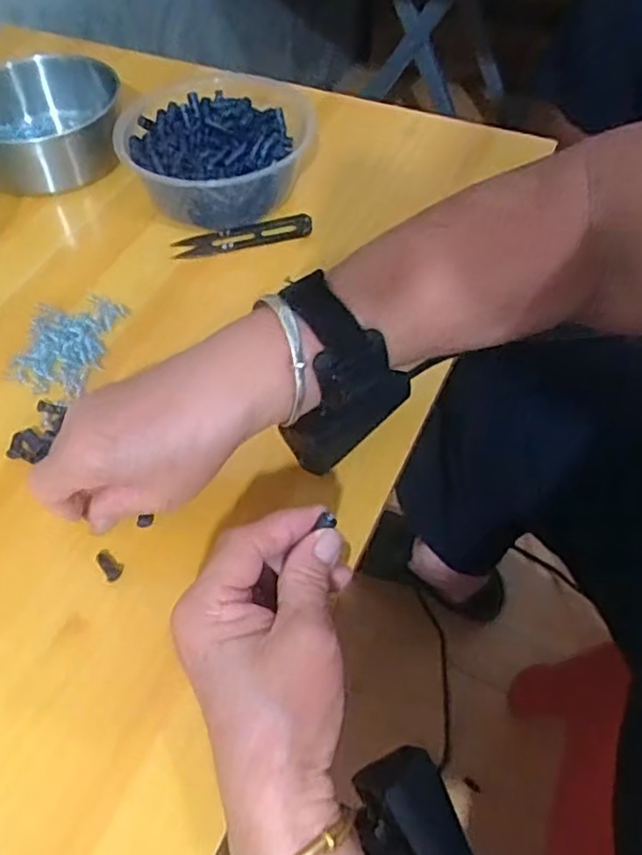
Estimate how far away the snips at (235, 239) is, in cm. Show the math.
Edges: (174, 251), (312, 224)
Real size ≈ 10.2 cm
Size in pixels = √((312 - 174)² + (251 - 224)²) = 141 px
Focal length ≈ 670 px
Depth = focal length · real size / size in pixels = 670 · 10.2 / 141 = 48.5 cm
